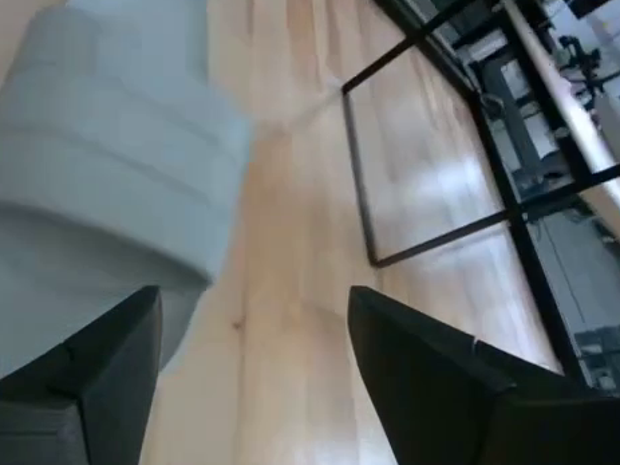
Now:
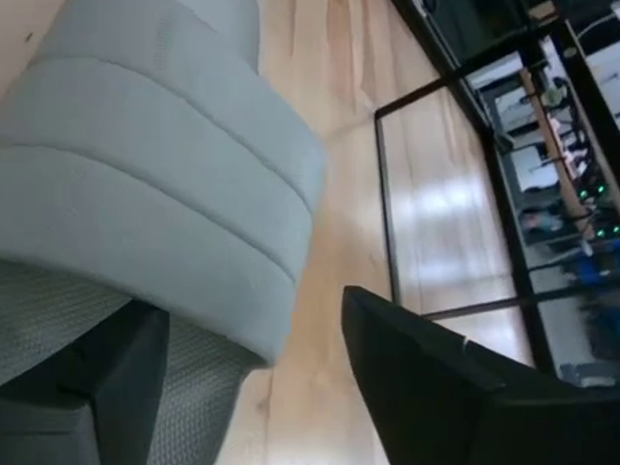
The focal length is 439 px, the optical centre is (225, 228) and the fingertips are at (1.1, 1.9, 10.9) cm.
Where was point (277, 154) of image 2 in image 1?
[203, 122]
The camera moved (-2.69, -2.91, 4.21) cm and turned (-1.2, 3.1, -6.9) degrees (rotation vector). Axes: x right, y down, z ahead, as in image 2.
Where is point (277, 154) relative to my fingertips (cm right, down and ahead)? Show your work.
Match in image 1: (203, 122)
Lens distortion: small
With the camera's turn undone = (203, 122) rotated by (1.2, -3.1, 6.9) degrees = (193, 109)
Shift in x = 193 - 277 = -84 px
Pixels from centre = 193 - 225 = -32 px
Depth = (focal length × move right - pixels from centre × move ahead) / shift = (439 × (-2.69) - (-32) × 4.21) / (-84) = (-1180.91 - (-134.72)) / (-84) = -1046.19 / (-84) = 12.5 cm
Right of the camera = (x - centre x) × depth / focal length = (277 - 225) × 12.5 / 439 = 1.5 cm
Down from the camera = (y - centre y) × depth / focal length = (154 - 228) × 12.5 / 439 = -2.1 cm
Offset = (right, down, depth) - fingertips = (1.5, -2.1, 12.5) - (1.1, 1.9, 10.9) = (0.4, -4.0, 1.6) cm
Would closing now pinch that exact spot? no
